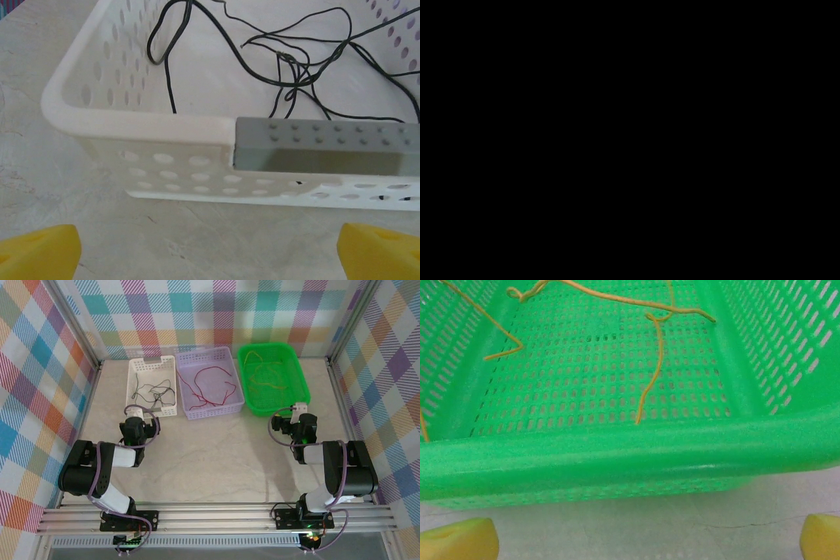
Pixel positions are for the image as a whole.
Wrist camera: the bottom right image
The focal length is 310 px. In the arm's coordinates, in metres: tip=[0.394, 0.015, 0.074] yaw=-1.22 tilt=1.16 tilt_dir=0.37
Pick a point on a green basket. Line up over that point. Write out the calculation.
Green basket: at (631, 448)
Where the gripper would land: (648, 532)
Gap right in the image ≈ -0.002 m
Gap up in the image ≈ 0.007 m
Image right, in the arm's axes = (cos(yaw), sin(yaw)) = (cos(-1.22), sin(-1.22)) = (0.344, -0.939)
Image up, in the arm's axes = (-sin(yaw), cos(yaw)) = (0.939, 0.344)
Move = gap right × image right + gap up × image up = -0.002 × (0.344, -0.939) + 0.007 × (0.939, 0.344) = (0.006, 0.004) m
New position = tip + move = (0.394, 0.015) + (0.006, 0.004) = (0.400, 0.019) m
Length of the move = √(0.006² + 0.004²) = 0.007 m
Lined up before moving (within 0.02 m)? 0.007 < 0.02, so yes
